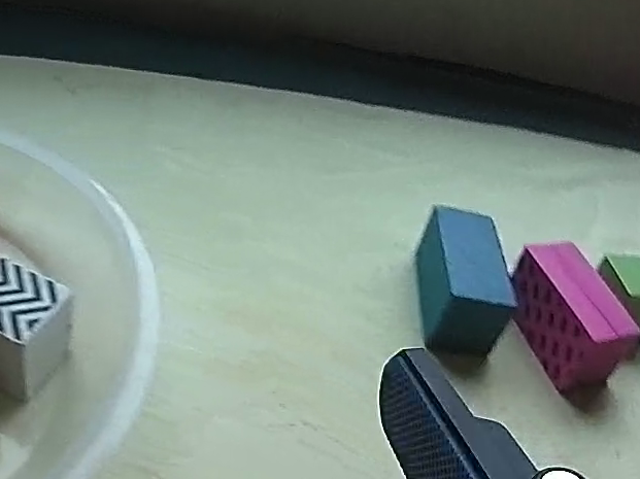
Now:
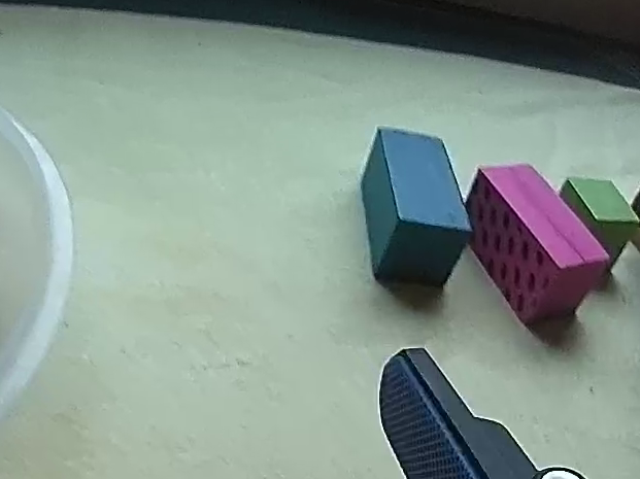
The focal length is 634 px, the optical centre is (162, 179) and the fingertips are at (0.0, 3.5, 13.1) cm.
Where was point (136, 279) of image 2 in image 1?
[212, 344]
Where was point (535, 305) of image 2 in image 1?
[570, 375]
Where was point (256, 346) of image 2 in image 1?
[318, 409]
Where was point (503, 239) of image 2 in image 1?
[544, 313]
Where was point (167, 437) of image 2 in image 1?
out of view
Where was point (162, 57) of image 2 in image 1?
[230, 125]
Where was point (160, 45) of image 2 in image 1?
[227, 113]
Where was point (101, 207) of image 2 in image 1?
[177, 272]
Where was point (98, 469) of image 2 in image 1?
out of view
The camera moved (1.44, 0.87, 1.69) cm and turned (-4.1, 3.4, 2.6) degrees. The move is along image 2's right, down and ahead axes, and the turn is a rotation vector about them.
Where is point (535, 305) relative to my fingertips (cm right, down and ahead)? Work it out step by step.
Match in image 1: (570, 375)
Lens distortion: too large to triangulate
Depth ≈ 19.8 cm
Right of the camera ≈ 13.5 cm
Down from the camera ≈ 4.6 cm
Offset = (right, down, depth) - fingertips = (13.5, 4.6, 19.8) - (0.0, 3.5, 13.1) = (13.5, 1.1, 6.7) cm
Between the fingers? no
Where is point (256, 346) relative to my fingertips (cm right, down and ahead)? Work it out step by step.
Match in image 1: (318, 409)
Lens distortion: too large to triangulate
Depth ≈ 19.2 cm
Right of the camera ≈ 2.9 cm
Down from the camera ≈ 5.2 cm
Offset = (right, down, depth) - fingertips = (2.9, 5.2, 19.2) - (0.0, 3.5, 13.1) = (2.9, 1.7, 6.1) cm
Between the fingers? no
